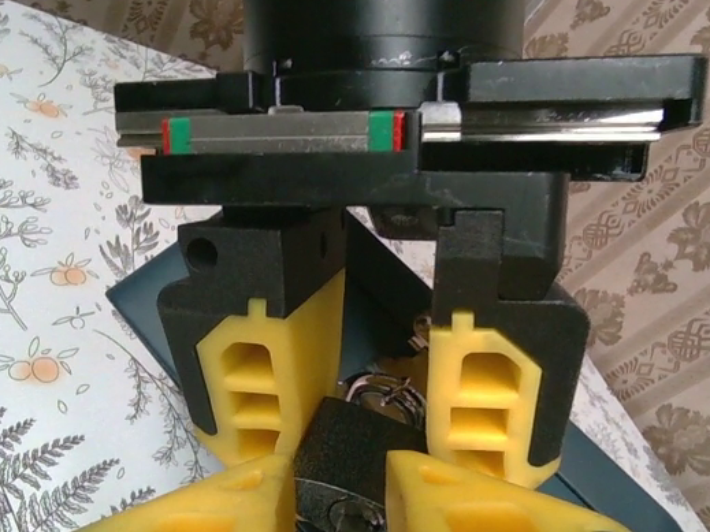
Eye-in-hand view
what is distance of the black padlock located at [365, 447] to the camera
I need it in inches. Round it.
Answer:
around 4 inches
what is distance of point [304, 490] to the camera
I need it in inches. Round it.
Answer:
around 4 inches
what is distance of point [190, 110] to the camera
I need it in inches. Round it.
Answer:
around 4 inches
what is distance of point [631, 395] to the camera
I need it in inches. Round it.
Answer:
around 22 inches
